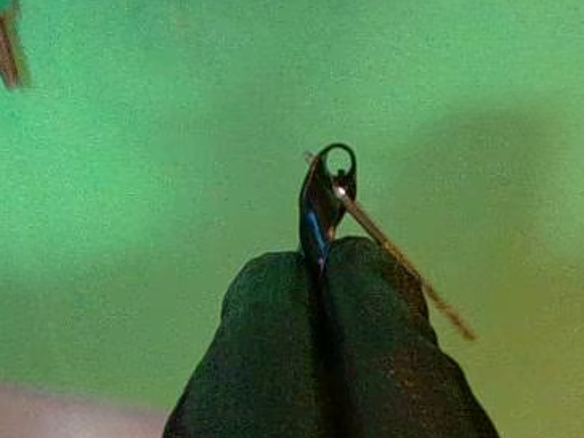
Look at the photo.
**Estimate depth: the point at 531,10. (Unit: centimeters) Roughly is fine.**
22 centimeters

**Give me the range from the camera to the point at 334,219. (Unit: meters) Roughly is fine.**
0.10 meters

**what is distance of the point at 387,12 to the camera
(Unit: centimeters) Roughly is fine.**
23 centimeters

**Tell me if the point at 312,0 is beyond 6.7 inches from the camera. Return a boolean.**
true

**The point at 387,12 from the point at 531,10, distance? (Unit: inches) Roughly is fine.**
2 inches

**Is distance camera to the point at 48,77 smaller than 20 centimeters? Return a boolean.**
false

